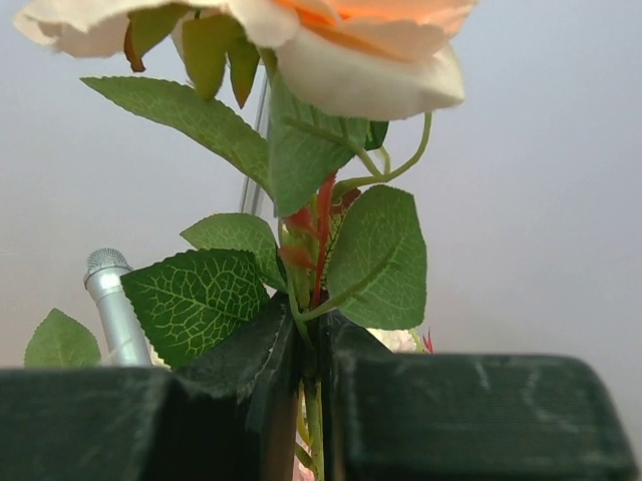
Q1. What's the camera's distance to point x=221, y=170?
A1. 717 millimetres

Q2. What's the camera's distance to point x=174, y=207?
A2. 703 millimetres

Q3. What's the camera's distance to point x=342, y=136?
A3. 83 millimetres

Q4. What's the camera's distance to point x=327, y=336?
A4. 93 millimetres

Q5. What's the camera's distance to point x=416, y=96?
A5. 65 millimetres

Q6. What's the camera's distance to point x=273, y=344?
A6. 89 millimetres

